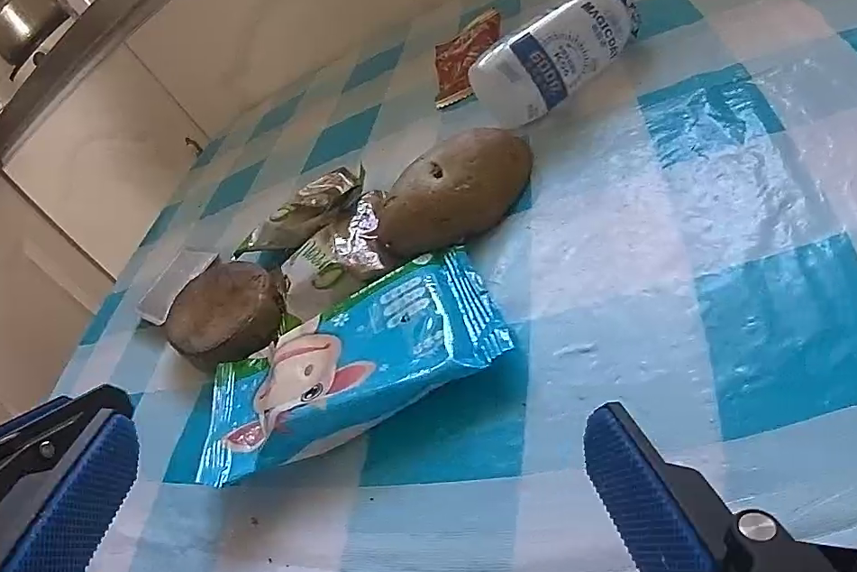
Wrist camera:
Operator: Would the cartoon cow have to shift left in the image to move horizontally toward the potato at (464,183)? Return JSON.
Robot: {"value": "no"}
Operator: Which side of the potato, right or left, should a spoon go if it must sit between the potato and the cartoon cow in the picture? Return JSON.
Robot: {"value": "left"}
